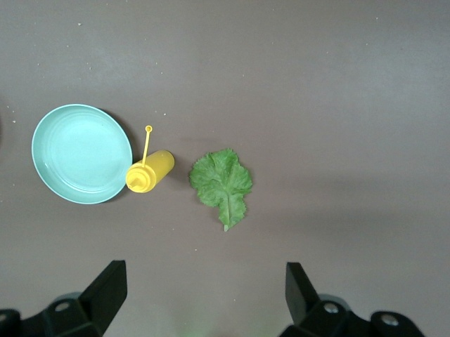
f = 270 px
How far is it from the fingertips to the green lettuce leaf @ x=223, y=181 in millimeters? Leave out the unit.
385
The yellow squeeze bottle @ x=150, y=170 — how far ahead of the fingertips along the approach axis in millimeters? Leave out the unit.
257
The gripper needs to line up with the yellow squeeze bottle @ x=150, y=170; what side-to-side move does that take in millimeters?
104 left
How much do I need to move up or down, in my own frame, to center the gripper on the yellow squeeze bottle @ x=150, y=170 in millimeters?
29 up
